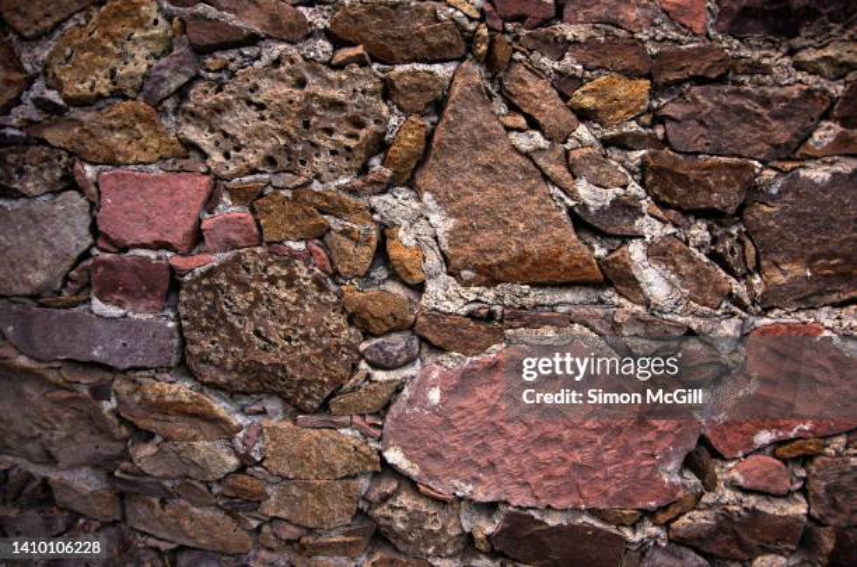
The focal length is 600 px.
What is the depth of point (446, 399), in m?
0.93
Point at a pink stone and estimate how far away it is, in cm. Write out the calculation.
Pixel: (151, 209)
Edges: (98, 212), (202, 209)
Apparent size = √((202 - 98)² + (212 - 209)²) = 104 px
Actual size ≈ 16.0 cm
Distance from the camera = focal length · actual size / apparent size = 600 · 16.0 / 104 = 92.3 cm
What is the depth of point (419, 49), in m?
0.86
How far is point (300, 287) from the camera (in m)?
0.92
